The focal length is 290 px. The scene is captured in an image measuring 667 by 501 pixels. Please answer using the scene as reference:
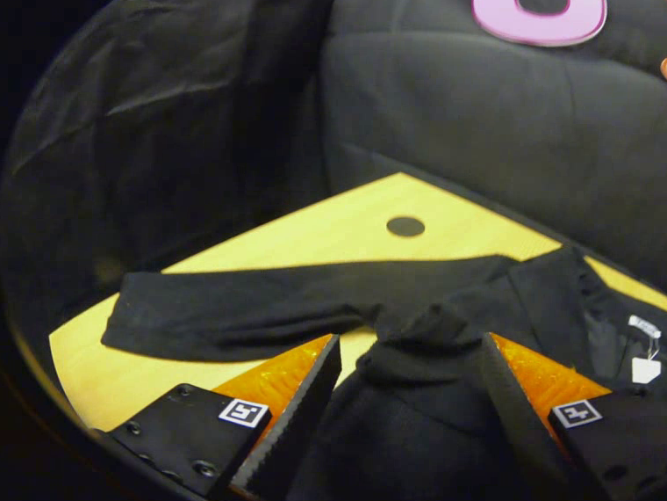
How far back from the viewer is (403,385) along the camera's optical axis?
0.18 metres

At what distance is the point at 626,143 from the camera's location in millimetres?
259

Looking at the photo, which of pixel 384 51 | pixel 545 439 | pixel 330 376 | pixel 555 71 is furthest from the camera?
pixel 384 51

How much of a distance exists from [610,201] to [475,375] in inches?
17.47

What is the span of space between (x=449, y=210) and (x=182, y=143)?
800mm

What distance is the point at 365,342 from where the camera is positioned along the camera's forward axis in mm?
227

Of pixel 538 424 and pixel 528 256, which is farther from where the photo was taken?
pixel 528 256

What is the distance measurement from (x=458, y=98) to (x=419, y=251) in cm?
37.4

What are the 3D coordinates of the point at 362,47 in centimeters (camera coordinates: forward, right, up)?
(51.0, 2.8, 52.2)

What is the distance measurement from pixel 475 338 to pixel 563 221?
1.315 ft

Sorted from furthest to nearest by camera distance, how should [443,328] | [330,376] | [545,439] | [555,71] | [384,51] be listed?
[384,51] → [555,71] → [443,328] → [330,376] → [545,439]

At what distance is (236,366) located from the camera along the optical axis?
21.7 cm

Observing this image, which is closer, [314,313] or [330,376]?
[330,376]

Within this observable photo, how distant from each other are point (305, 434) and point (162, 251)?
913mm

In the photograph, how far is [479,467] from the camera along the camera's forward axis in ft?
0.37

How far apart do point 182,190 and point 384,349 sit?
2.839 feet

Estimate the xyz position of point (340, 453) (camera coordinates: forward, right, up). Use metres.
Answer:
(0.140, -0.007, -0.143)

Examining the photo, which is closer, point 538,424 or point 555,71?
point 538,424

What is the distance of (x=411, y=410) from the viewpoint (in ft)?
0.54

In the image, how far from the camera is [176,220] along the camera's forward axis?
0.83 meters

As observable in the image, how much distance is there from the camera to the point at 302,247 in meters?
0.35

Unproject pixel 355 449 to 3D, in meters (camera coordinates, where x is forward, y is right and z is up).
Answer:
(0.142, 0.003, -0.141)

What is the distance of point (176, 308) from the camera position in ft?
0.91
